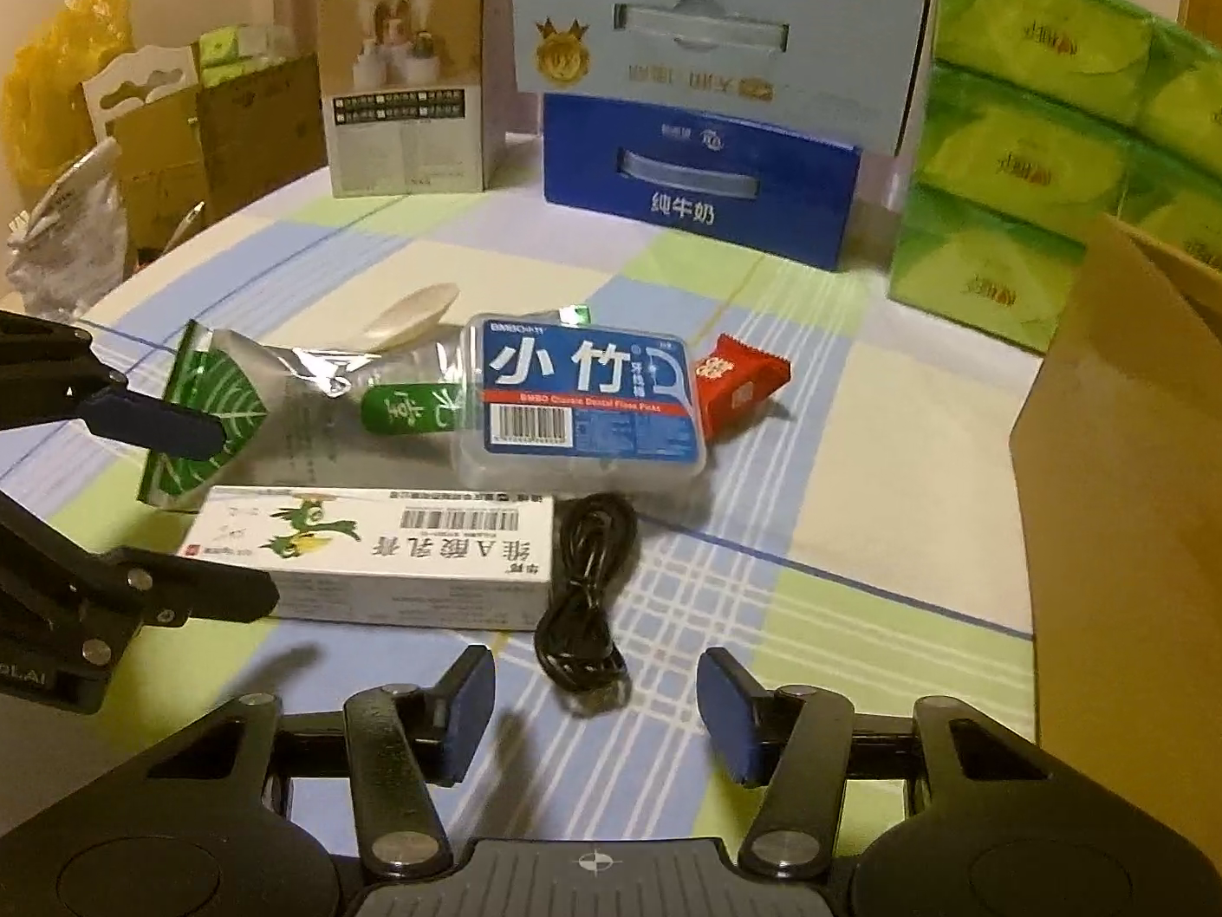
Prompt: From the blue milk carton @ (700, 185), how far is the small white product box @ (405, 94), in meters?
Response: 0.238 meters

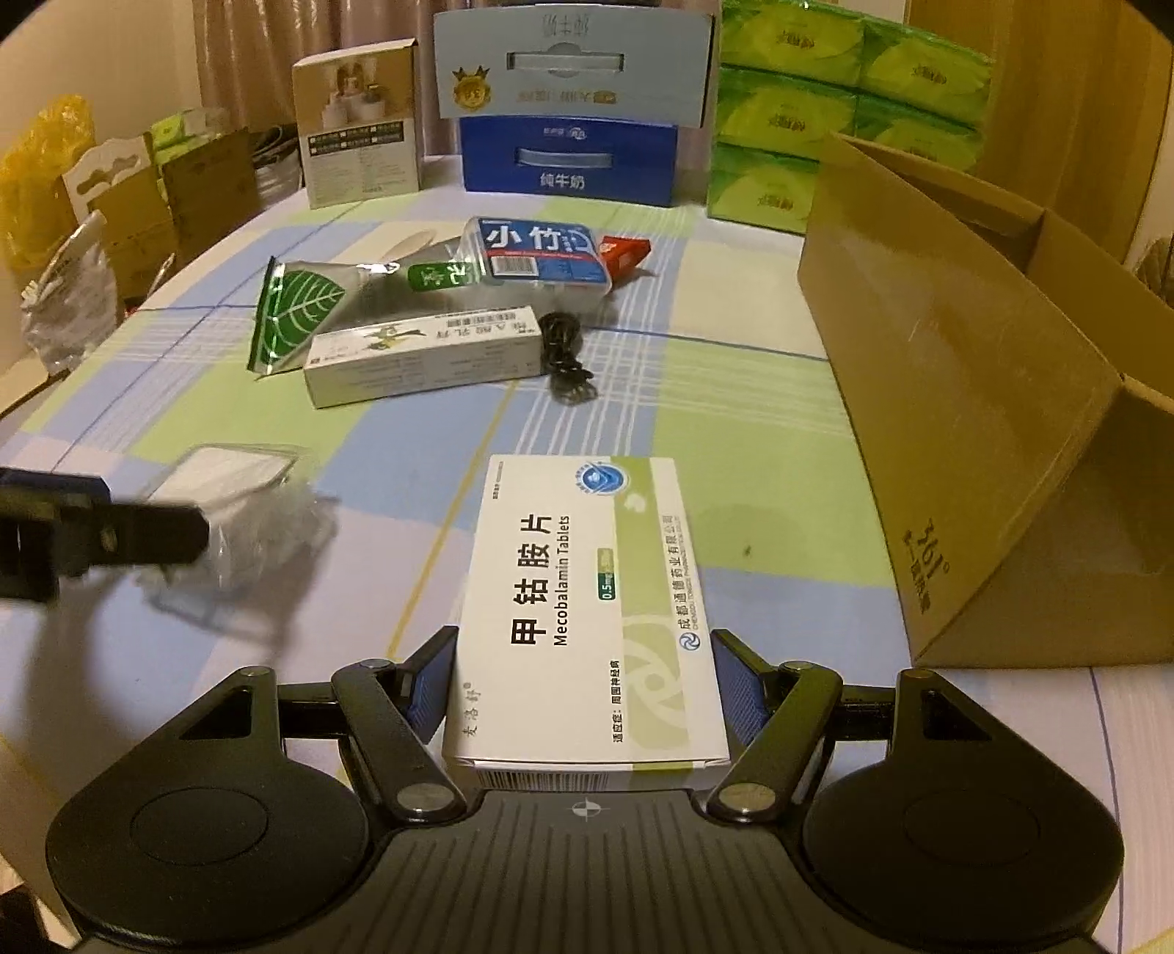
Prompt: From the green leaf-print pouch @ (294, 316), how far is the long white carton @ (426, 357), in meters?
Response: 0.107 meters

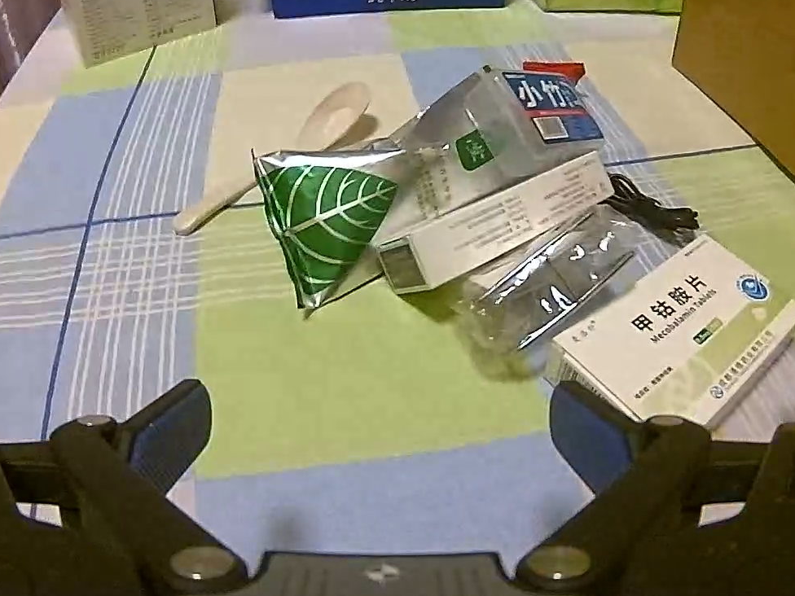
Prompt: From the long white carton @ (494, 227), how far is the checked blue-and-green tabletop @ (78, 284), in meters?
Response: 0.218 meters

